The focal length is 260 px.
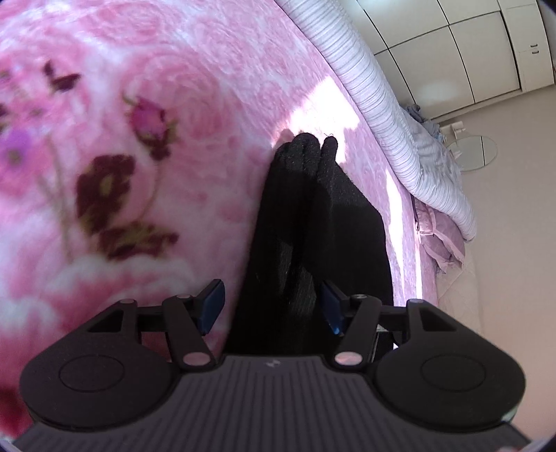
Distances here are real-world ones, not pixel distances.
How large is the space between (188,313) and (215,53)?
26.4 cm

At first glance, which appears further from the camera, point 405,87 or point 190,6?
point 405,87

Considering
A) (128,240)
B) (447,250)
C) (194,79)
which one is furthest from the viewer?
(447,250)

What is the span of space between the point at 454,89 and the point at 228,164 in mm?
2547

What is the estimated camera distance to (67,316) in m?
0.079

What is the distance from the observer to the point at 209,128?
0.633 ft

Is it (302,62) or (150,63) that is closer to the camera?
(150,63)

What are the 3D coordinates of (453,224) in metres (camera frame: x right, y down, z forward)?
(0.855, 0.012, 1.006)

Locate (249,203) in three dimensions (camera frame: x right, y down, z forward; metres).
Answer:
(-0.018, -0.015, 0.208)

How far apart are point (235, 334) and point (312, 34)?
692mm

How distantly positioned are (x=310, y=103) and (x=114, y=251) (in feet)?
1.344

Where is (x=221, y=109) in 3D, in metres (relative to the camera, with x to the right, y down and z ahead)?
(-0.046, -0.101, 0.214)

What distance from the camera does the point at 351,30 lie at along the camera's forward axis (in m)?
0.569

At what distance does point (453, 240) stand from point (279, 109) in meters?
1.129

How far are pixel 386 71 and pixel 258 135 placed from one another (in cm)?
218.2

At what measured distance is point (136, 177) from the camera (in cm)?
12.8

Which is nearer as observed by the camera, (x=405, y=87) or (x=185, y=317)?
(x=185, y=317)

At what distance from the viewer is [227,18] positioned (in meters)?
0.284

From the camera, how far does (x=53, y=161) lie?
8.8 centimetres

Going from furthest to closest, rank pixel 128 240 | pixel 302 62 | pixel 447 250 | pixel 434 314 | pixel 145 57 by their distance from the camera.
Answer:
pixel 447 250, pixel 302 62, pixel 145 57, pixel 128 240, pixel 434 314

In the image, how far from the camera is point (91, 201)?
0.102 metres

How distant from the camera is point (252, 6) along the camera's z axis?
367mm

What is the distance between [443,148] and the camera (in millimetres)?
1190
